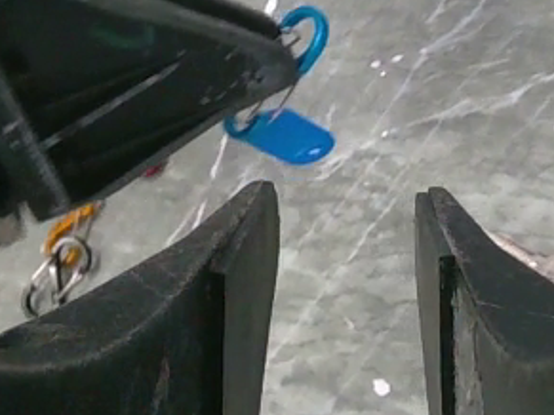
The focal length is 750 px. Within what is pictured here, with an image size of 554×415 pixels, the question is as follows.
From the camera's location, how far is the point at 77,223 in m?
0.420

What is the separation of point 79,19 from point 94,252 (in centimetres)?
23.4

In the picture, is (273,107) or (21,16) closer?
(21,16)

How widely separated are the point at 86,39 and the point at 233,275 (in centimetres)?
11.1

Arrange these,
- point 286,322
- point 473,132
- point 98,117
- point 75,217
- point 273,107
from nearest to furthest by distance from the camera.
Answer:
point 98,117 < point 273,107 < point 473,132 < point 286,322 < point 75,217

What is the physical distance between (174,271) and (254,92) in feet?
0.453

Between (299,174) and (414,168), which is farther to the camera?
(299,174)

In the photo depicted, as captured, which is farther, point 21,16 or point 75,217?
point 75,217

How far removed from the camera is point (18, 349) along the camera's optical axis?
0.251 feet

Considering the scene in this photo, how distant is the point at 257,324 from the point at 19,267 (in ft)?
1.089

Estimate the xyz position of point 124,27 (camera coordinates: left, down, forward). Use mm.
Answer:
(40, -48, 199)

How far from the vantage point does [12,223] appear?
7.95 inches

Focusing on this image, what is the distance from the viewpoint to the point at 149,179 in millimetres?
403

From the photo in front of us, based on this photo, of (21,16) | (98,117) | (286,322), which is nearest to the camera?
(21,16)

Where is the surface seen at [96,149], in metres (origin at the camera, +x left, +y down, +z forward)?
(0.051, -0.017, 0.222)

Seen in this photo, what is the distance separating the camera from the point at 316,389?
335mm

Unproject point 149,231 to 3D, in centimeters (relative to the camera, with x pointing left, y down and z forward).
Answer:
(6.4, 1.1, 39.6)

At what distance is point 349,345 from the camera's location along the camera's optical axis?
1.085ft

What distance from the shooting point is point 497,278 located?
0.094m

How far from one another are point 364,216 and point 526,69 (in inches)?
3.82

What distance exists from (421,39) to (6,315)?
267 mm

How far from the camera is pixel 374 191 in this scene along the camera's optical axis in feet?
1.109

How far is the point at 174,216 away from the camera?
391 mm
